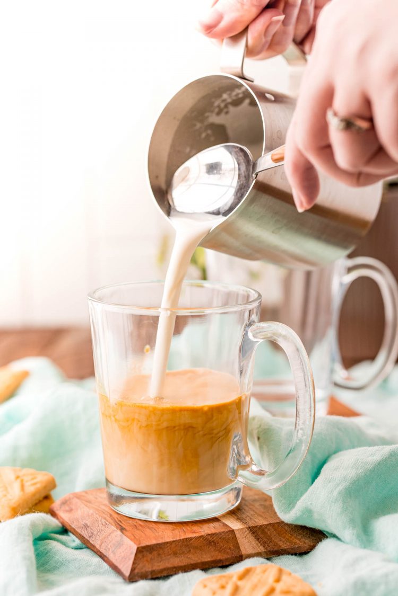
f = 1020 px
- Along the viewing direction, how far away is the glass mug handle at (301,403), in mm?
- 461 mm
- What's the as-the-crow-flies distance from the glass mug handle at (301,403) to the pouring milk stream at (174,285), in mm?
- 85 mm
- depth from camera for the clear glass mug at (194,401)
[mm]
- 467 mm
- How far does the camera sit from the wooden coaster at (183,538), in mm?
- 453 mm
- Not the pixel distance, the real one: how far is the clear glass mug at (194,401) from the stainless steel milk pitcher at (269,187), in mm?
- 112 mm
- How far into the scene is the stainless steel milk pitcher, counting from the camera, in mm?
- 497 mm
- What depth would a depth sensor at the camera report for the pouring milk stream, in mm?
- 491 mm
